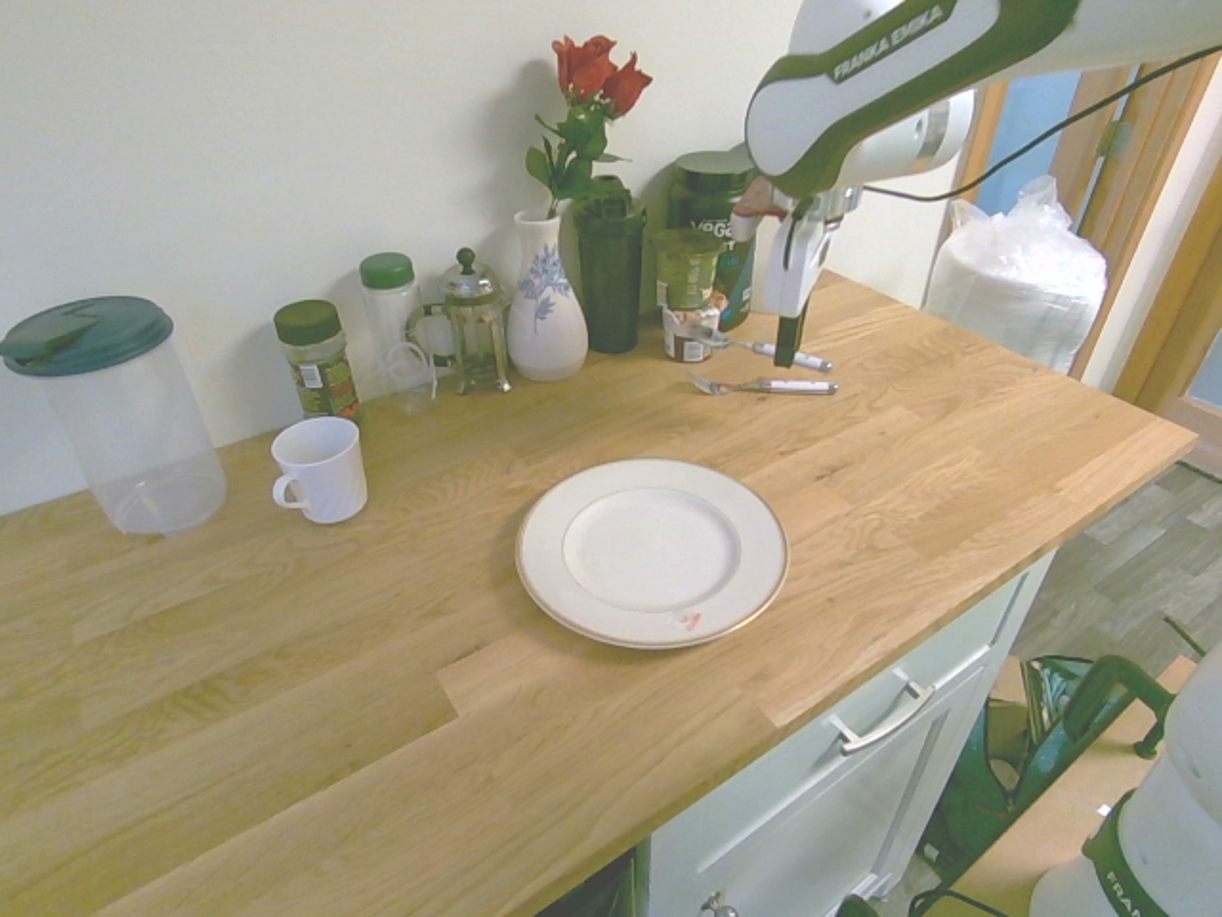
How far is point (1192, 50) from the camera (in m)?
0.384
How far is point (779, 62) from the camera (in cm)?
52.1
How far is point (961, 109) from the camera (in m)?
0.542
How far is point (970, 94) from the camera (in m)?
0.541
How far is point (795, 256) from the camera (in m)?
0.642
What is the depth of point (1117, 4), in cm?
36.6
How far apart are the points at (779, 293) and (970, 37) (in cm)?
27.1
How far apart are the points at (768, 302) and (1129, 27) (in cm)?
33.0
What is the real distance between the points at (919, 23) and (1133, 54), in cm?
11.0
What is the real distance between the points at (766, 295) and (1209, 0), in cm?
35.5
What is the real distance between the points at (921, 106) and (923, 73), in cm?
2.0
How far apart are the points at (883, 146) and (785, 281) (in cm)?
14.6
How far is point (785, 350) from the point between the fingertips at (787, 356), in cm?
1.7
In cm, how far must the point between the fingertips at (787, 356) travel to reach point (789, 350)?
1.8
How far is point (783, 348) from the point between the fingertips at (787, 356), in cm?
1.9
